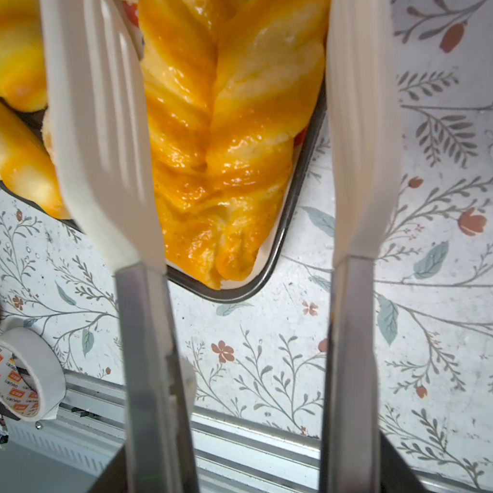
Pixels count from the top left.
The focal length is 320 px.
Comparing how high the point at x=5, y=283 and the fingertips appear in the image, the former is higher.
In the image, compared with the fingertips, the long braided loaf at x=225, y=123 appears higher.
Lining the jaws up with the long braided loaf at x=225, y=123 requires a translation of 14 millimeters left and 65 millimeters up.
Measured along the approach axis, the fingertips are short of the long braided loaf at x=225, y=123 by 96 millimeters.
